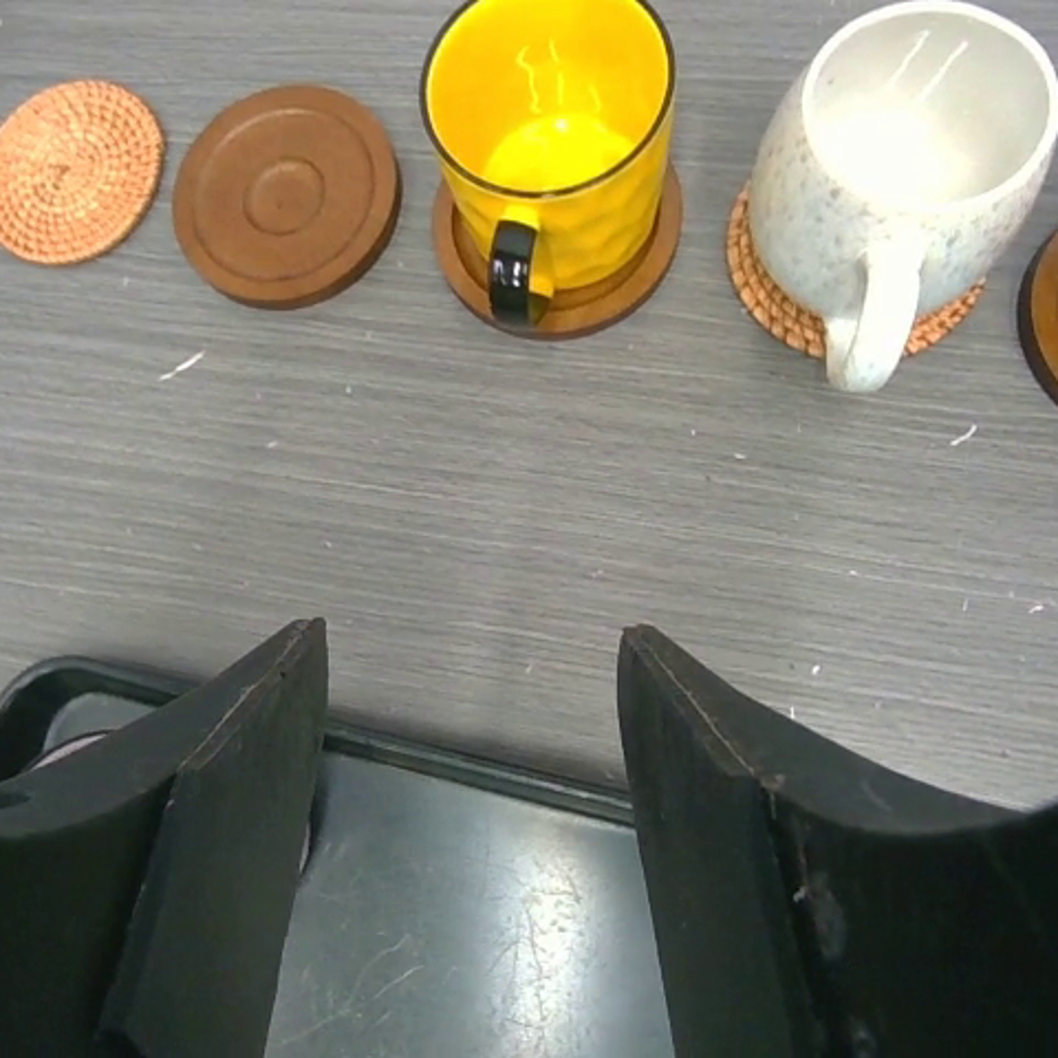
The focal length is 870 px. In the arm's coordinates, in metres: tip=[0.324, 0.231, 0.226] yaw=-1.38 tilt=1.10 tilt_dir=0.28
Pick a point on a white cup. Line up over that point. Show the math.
White cup: pixel (902, 164)
Going straight down, the gripper lands at: (561, 692)
Offset right in the image ≈ 0.134 m
Offset up in the image ≈ 0.188 m
Image right, in the arm's axes = (cos(yaw), sin(yaw)) = (cos(-1.38), sin(-1.38)) = (0.190, -0.982)
Image up, in the arm's axes = (-sin(yaw), cos(yaw)) = (0.982, 0.190)
Move = offset right × image right + offset up × image up = 0.134 × (0.190, -0.982) + 0.188 × (0.982, 0.190) = (0.210, -0.096) m
Target = tip + move = (0.324, 0.231) + (0.210, -0.096) = (0.534, 0.135) m
Length of the move = √(0.210² + (-0.096)²) = 0.231 m
Already lined up (within 0.02 m)? 0.231 ≥ 0.02, so no
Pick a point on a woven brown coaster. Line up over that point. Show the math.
Woven brown coaster: pixel (799, 329)
Going straight down, the gripper lands at: (561, 692)
Offset right in the image ≈ 0.103 m
Offset up in the image ≈ 0.147 m
Image right, in the arm's axes = (cos(yaw), sin(yaw)) = (cos(-1.38), sin(-1.38)) = (0.190, -0.982)
Image up, in the arm's axes = (-sin(yaw), cos(yaw)) = (0.982, 0.190)
Move = offset right × image right + offset up × image up = 0.103 × (0.190, -0.982) + 0.147 × (0.982, 0.190) = (0.164, -0.073) m
Target = tip + move = (0.324, 0.231) + (0.164, -0.073) = (0.488, 0.158) m
Length of the move = √(0.164² + (-0.073)²) = 0.180 m
Already lined up (within 0.02 m)? 0.180 ≥ 0.02, so no
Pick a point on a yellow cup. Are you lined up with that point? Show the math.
Yellow cup: pixel (545, 93)
Going straight down, the gripper lands at: (561, 692)
Offset right in the image ≈ 0.002 m
Offset up in the image ≈ 0.239 m
Image right, in the arm's axes = (cos(yaw), sin(yaw)) = (cos(-1.38), sin(-1.38)) = (0.190, -0.982)
Image up, in the arm's axes = (-sin(yaw), cos(yaw)) = (0.982, 0.190)
Move = offset right × image right + offset up × image up = 0.002 × (0.190, -0.982) + 0.239 × (0.982, 0.190) = (0.235, 0.043) m
Target = tip + move = (0.324, 0.231) + (0.235, 0.043) = (0.559, 0.274) m
Length of the move = √(0.235² + 0.043²) = 0.239 m
Lined up (within 0.02 m)? 0.239 ≥ 0.02, so no
